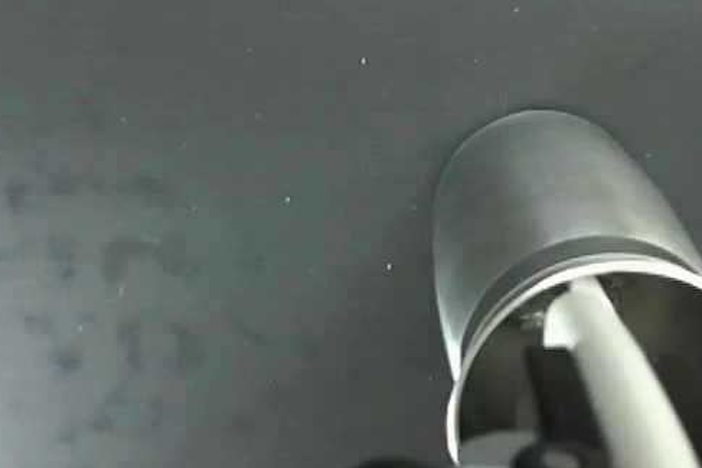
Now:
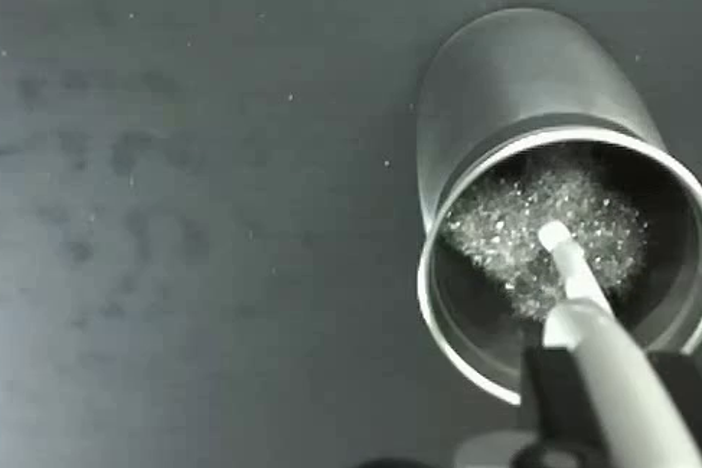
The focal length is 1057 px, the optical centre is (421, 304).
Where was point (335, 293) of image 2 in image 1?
[337, 402]
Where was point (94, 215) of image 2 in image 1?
[84, 324]
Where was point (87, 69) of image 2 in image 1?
[78, 175]
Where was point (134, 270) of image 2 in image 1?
[126, 380]
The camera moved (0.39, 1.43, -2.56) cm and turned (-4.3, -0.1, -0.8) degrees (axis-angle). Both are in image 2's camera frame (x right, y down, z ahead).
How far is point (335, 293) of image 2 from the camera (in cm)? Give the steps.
Same point in image 1: (337, 402)
Lens distortion: small
With the camera's turn undone = (337, 402) rotated by (4.3, 0.1, 0.8) degrees = (338, 321)
Shift in y = 321 - 293 = 28 px
Pixels from centre = 321 - 304 = 17 px
Depth = (focal length * move down - pixels from centre * move ahead) / shift = (1057 * 1.43 - 17 * (-2.56)) / 28 = (1511.51 - (-43.52)) / 28 = 1555.03 / 28 = 55.5 cm
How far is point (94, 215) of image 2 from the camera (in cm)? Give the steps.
Same point in image 1: (84, 324)
Lens distortion: small
With the camera's turn undone = (84, 324) rotated by (4.3, 0.1, 0.8) degrees = (86, 240)
Shift in y = 240 - 215 = 25 px
Pixels from centre = 240 - 304 = -64 px
Depth = (focal length * move down - pixels from centre * move ahead) / shift = (1057 * 1.43 - (-64) * (-2.56)) / 25 = (1511.51 - 163.84) / 25 = 1347.67 / 25 = 53.9 cm
